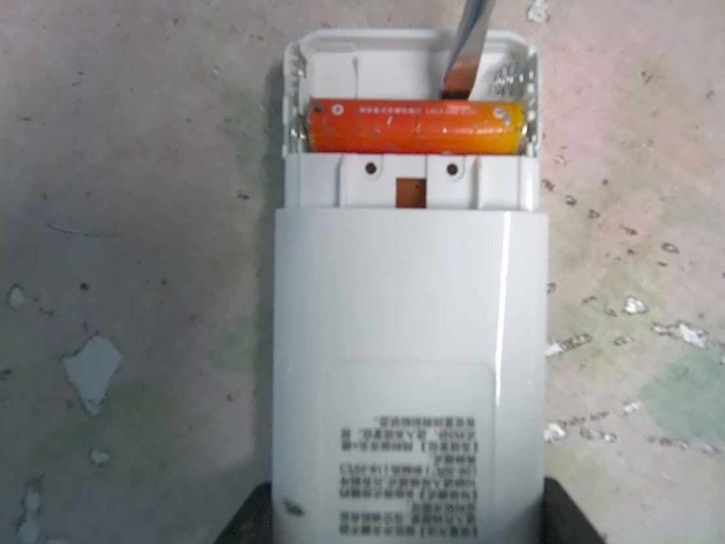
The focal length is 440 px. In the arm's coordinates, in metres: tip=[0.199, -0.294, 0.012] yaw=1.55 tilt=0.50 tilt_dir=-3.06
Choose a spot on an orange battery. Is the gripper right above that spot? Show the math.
Orange battery: pixel (351, 126)
Going straight down, the gripper lands at: (398, 501)
Offset right in the picture ≈ -0.008 m
Offset up in the picture ≈ 0.072 m
Picture right, in the arm's axes = (cos(yaw), sin(yaw)) = (cos(1.55), sin(1.55)) = (0.021, 1.000)
Picture up, in the arm's axes = (-sin(yaw), cos(yaw)) = (-1.000, 0.021)
Move = offset right · picture right + offset up · picture up = -0.008 · (0.021, 1.000) + 0.072 · (-1.000, 0.021) = (-0.072, -0.006) m
Target = tip + move = (0.199, -0.294) + (-0.072, -0.006) = (0.127, -0.300) m
Distance to move = √((-0.072)² + (-0.006)²) = 0.072 m
Lined up (within 0.02 m)? 0.072 ≥ 0.02, so no
